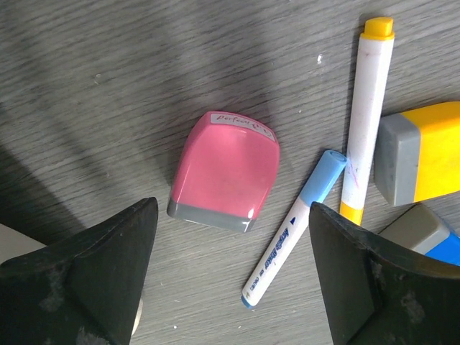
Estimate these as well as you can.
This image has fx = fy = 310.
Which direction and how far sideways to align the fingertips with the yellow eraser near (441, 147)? right: 9.3 cm
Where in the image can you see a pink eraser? (226, 172)
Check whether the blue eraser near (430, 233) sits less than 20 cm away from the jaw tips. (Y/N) Y
